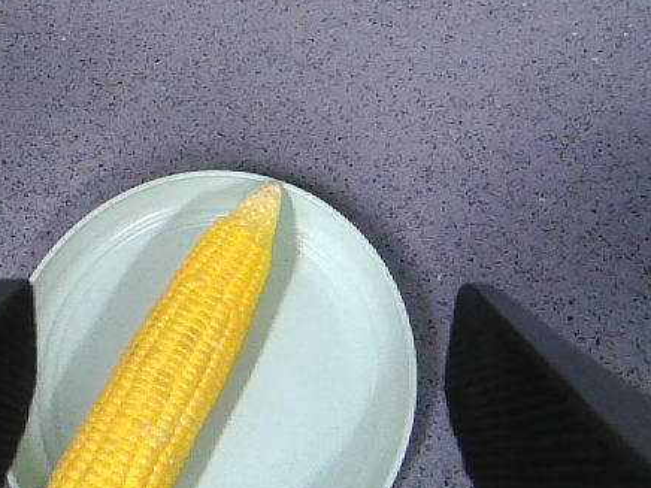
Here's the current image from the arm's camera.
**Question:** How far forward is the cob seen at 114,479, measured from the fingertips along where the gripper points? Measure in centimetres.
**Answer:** 13.4 cm

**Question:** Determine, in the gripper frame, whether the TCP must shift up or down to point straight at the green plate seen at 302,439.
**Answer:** down

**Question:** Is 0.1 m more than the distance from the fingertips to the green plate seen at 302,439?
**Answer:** no

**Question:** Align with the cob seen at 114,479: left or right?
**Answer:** left

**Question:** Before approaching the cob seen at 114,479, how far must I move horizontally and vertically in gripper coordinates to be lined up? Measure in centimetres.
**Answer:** left: 5.3 cm, down: 16.3 cm

